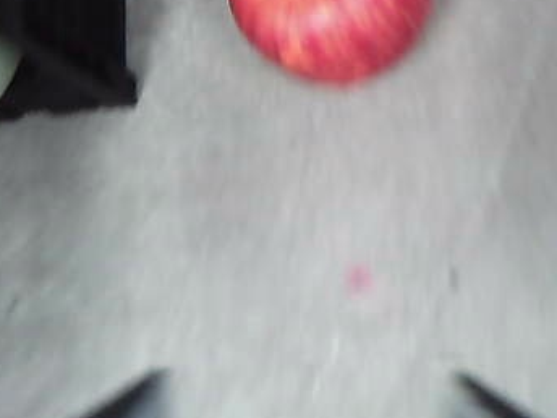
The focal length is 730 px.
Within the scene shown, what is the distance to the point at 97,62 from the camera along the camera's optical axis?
1.007 feet

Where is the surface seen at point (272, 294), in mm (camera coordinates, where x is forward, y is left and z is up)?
(296, 2, -35)

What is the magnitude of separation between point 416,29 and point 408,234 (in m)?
0.08

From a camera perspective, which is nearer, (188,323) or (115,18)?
(188,323)

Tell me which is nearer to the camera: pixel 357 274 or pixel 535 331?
pixel 535 331

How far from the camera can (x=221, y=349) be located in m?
0.30

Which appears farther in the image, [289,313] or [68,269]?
[68,269]

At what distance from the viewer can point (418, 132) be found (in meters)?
0.29

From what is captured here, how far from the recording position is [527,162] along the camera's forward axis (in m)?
0.27

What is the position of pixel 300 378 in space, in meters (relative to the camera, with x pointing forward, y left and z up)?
(0.286, -0.009, -0.067)

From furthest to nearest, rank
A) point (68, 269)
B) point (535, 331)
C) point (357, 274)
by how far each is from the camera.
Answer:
point (68, 269)
point (357, 274)
point (535, 331)

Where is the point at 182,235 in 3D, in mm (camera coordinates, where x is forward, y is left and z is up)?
(314, 41, -12)

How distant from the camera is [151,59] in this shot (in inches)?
13.13

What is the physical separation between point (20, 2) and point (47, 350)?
0.484 ft

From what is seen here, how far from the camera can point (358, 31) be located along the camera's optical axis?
247mm

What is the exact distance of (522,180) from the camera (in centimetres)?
27.3

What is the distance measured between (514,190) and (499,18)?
0.224 feet

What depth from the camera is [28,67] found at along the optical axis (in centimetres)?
30.8

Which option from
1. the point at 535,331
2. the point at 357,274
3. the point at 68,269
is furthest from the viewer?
the point at 68,269

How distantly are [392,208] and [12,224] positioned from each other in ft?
0.58

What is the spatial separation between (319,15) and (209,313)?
0.13 metres

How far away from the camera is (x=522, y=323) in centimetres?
26.4

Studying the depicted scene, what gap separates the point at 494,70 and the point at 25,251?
0.22 metres
